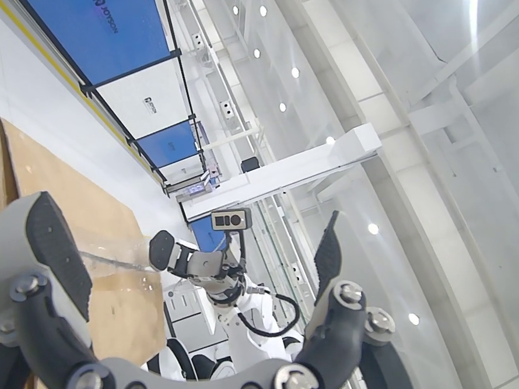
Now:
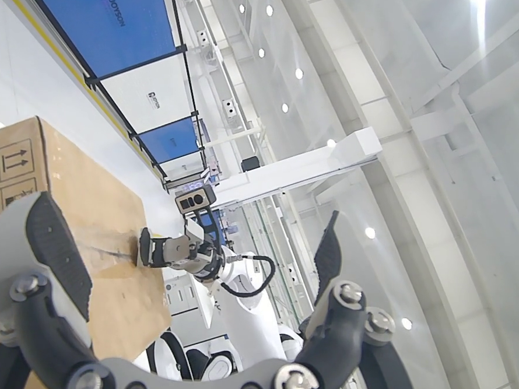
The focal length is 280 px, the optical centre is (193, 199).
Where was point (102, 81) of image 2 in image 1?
[98, 89]
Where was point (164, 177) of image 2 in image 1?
[164, 181]
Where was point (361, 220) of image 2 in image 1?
[363, 216]
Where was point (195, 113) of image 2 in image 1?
[192, 116]
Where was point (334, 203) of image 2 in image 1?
[335, 200]
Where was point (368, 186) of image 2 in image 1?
[369, 182]
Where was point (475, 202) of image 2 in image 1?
[477, 194]
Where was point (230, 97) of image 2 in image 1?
[227, 99]
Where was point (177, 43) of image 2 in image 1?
[171, 47]
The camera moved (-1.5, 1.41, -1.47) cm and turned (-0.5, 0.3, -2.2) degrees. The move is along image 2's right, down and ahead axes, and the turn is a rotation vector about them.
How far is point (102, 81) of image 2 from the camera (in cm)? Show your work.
Match in image 1: (98, 89)
Lens distortion: small
Corrected for the turn = (98, 89) rotated by (0.5, -0.3, 2.2) degrees = (100, 82)
Parallax in x = 100 − 102 = -2 px, too small to triangulate
Depth by eye ≈ 320.4 cm
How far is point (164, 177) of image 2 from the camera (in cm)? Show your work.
Match in image 1: (164, 181)
Lens distortion: small
Corrected for the turn = (164, 181) rotated by (0.5, -0.3, 2.2) degrees = (163, 177)
Parallax in x = 163 − 164 = -1 px, too small to triangulate
Depth by eye ≈ 683.6 cm
